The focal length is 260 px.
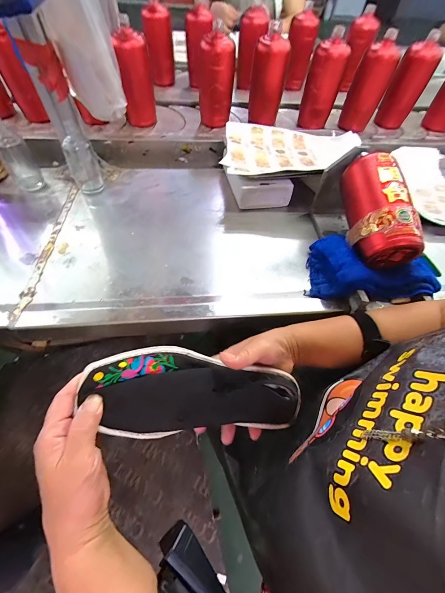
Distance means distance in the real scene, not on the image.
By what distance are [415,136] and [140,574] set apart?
1051mm

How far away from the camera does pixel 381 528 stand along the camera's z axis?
5.92 inches

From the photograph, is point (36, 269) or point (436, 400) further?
point (36, 269)

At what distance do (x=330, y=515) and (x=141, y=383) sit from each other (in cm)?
19.2

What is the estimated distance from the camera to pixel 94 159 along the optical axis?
53.0 centimetres

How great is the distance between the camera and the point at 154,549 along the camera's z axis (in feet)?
2.197

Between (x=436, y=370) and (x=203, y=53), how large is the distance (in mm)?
749

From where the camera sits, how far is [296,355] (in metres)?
0.333

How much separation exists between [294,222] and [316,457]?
414 millimetres

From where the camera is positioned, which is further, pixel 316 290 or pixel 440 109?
pixel 440 109

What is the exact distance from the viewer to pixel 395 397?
20.2 centimetres

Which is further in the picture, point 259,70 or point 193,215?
point 259,70

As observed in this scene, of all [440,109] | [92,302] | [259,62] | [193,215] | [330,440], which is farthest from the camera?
[440,109]

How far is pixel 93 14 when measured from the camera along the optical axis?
0.347 m

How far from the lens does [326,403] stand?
319 millimetres

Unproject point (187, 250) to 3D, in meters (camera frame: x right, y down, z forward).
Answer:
(-0.061, -0.082, 0.456)

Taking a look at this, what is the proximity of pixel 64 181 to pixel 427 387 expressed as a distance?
697 mm

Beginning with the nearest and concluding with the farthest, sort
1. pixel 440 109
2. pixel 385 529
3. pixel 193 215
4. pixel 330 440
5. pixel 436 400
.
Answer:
pixel 385 529 → pixel 436 400 → pixel 330 440 → pixel 193 215 → pixel 440 109

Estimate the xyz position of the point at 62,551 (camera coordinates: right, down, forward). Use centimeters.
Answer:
(-12.7, 20.2, 20.4)

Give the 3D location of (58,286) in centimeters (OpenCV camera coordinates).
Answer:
(-24.5, -1.4, 38.7)

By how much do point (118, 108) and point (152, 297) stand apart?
317mm

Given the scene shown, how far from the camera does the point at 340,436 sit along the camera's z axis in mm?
218

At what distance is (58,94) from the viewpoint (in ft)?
1.458
